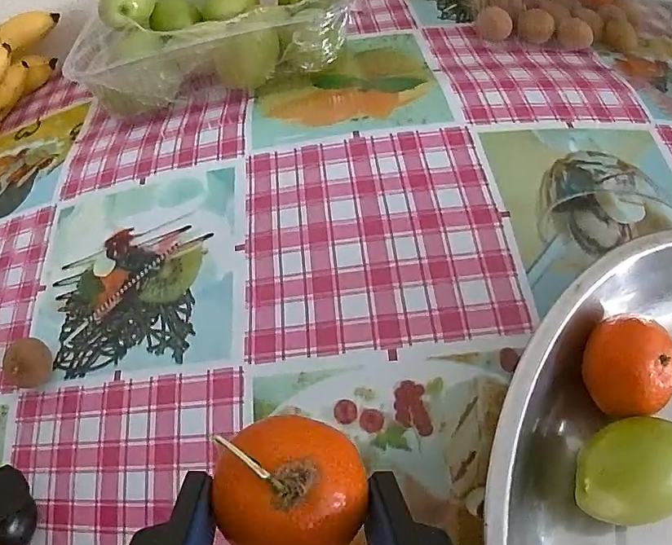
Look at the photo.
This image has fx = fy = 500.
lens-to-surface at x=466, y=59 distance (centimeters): 30.6
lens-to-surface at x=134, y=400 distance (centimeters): 19.9
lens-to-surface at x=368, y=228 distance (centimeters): 23.2
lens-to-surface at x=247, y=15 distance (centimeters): 26.5
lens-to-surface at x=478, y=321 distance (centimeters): 20.1
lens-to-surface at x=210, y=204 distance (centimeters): 25.4
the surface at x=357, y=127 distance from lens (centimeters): 26.9
